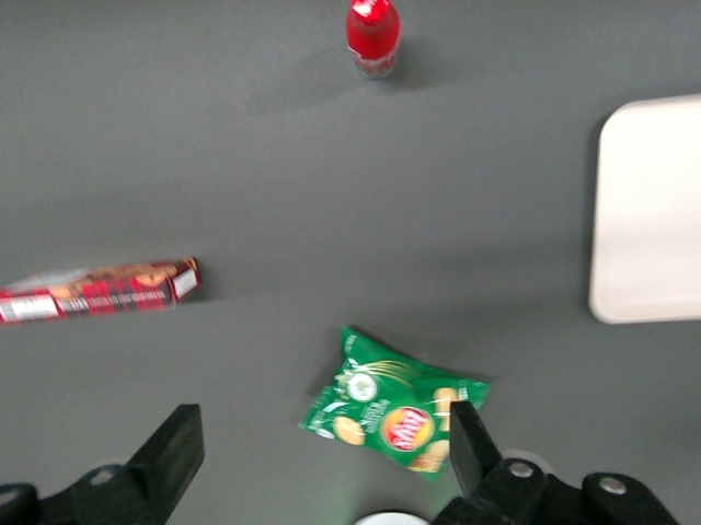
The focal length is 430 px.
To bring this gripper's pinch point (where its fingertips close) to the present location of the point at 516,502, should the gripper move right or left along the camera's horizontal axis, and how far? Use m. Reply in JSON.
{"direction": "right", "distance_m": 0.047}

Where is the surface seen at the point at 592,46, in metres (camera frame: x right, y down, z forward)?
(0.264, -0.246, 0.467)

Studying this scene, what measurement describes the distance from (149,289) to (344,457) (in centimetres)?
37.5

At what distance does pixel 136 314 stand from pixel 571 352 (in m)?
0.599

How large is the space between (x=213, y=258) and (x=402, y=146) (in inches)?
11.16

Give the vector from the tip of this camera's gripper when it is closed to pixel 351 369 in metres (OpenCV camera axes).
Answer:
(0.009, 0.080, 0.396)

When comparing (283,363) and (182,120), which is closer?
(182,120)

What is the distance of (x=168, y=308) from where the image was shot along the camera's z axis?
0.586m

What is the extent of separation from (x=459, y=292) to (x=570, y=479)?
343mm

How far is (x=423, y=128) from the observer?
0.501 metres

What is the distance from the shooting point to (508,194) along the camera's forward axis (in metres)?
0.517

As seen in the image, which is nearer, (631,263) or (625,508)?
(625,508)

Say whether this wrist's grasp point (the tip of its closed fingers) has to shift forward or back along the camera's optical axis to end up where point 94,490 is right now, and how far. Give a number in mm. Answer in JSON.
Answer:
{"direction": "back", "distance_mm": 65}

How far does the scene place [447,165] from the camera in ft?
1.677

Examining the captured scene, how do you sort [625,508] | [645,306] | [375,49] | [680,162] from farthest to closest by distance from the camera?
1. [645,306]
2. [680,162]
3. [375,49]
4. [625,508]

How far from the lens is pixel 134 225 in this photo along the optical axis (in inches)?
21.83

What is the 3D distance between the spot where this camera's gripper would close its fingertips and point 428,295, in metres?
0.411

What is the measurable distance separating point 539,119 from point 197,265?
462 mm

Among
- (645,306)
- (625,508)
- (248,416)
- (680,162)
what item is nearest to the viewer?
(625,508)

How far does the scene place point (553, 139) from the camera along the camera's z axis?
1.629ft

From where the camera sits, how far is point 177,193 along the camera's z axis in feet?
1.767

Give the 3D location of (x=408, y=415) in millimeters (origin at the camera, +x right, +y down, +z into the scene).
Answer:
(70, 190, 549)

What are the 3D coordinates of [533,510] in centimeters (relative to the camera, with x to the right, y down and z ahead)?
(3.9, 5.3, 9.2)

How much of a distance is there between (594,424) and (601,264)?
0.238 meters

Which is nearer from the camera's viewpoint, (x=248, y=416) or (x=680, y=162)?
(x=680, y=162)

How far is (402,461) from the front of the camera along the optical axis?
57.3cm

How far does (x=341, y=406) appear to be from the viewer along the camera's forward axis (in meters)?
0.568
